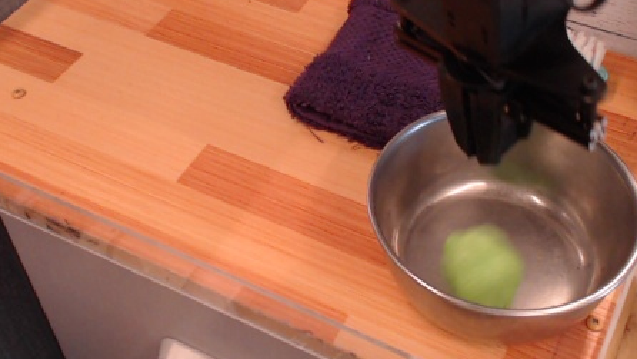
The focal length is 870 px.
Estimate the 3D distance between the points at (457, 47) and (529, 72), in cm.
3.0
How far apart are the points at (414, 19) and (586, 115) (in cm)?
8.0
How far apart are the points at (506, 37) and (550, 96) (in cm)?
3.4
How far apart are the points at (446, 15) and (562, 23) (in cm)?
4.5
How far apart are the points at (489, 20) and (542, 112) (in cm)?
4.7
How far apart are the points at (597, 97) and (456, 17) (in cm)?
5.9
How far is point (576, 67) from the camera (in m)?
0.318
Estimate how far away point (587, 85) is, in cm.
31.1
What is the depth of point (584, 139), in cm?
32.4
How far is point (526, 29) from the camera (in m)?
0.325
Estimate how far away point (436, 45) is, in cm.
36.5
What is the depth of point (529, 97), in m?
0.336
